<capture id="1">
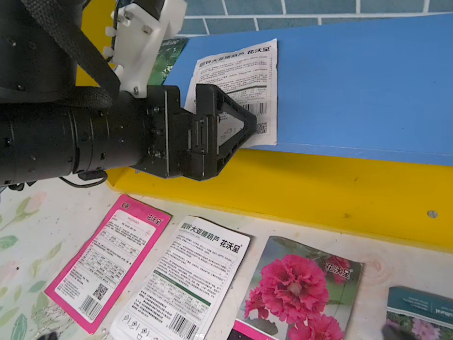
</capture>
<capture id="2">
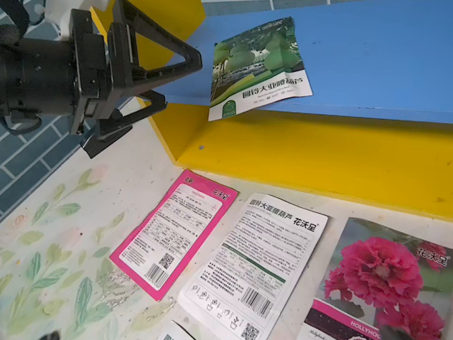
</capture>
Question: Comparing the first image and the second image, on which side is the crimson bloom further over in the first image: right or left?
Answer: left

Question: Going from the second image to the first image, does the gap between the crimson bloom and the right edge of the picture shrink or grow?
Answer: grow

